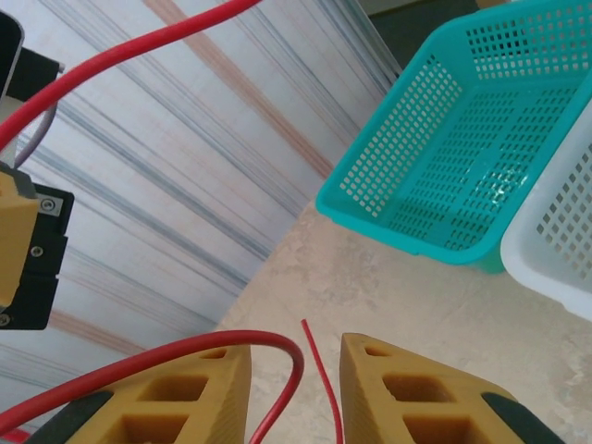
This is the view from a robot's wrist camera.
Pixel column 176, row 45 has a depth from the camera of 0.596 m.
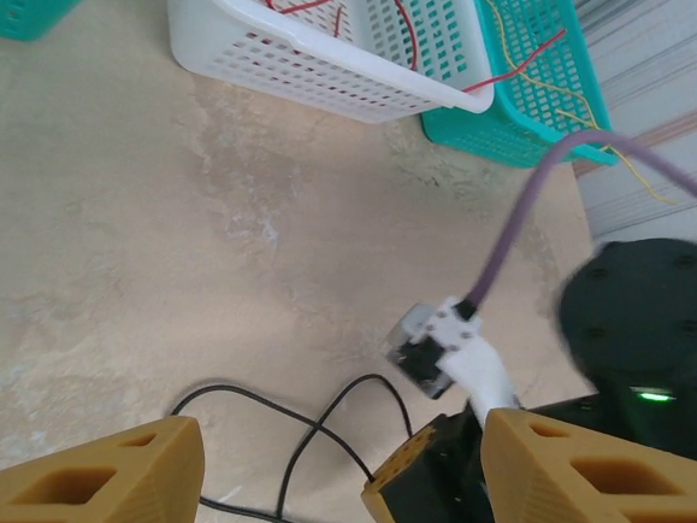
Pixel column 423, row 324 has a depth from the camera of 0.233 m.
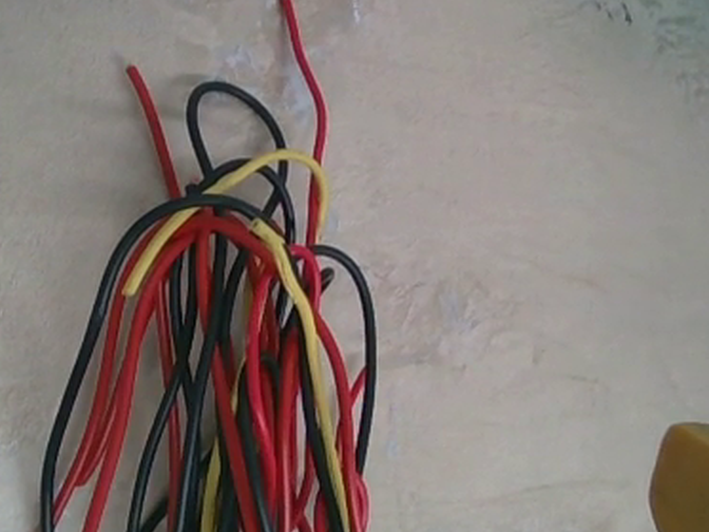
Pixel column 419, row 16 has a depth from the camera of 0.287 m.
